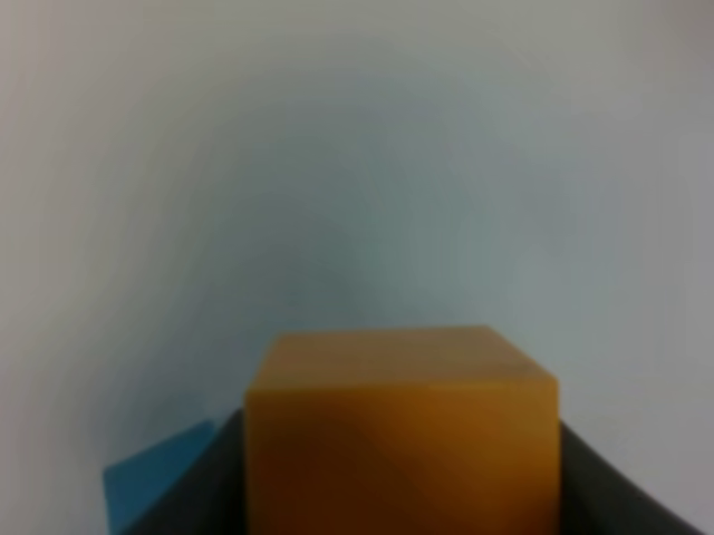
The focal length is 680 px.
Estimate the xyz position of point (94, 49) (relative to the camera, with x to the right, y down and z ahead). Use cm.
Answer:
(-7.5, -6.2, 19.3)

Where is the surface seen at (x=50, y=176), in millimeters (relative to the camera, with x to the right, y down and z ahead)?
(-89, -26, 197)

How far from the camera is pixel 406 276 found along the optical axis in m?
0.254

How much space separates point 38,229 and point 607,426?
0.254m

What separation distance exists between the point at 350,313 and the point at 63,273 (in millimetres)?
97

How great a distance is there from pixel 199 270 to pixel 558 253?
14.7cm

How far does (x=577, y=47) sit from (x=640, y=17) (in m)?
0.032

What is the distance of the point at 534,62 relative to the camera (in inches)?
9.95

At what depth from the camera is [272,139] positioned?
22.1 centimetres

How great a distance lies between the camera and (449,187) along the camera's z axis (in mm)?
252

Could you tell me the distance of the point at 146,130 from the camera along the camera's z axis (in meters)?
0.205

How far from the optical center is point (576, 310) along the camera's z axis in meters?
0.292

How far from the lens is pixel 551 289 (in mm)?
284

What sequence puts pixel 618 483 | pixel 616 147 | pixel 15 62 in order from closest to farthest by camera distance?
pixel 618 483, pixel 15 62, pixel 616 147

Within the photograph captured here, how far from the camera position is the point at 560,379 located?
0.979 ft

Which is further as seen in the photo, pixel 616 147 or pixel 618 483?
pixel 616 147

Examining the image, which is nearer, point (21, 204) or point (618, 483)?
point (618, 483)

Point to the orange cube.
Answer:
[402, 434]
